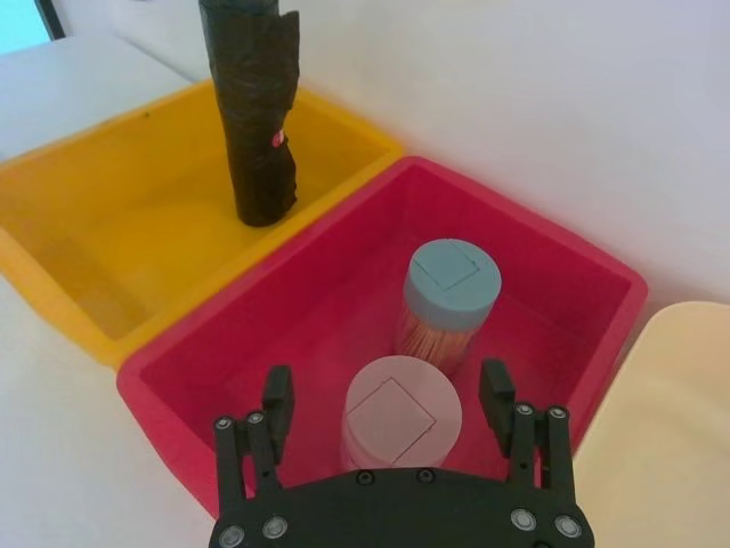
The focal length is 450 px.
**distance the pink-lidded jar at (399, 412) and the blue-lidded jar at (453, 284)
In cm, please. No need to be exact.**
7 cm

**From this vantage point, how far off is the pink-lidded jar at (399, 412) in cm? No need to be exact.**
18 cm

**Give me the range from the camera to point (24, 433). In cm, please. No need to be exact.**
25 cm

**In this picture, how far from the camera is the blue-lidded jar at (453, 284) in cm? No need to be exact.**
23 cm

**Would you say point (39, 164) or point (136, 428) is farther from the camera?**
point (39, 164)

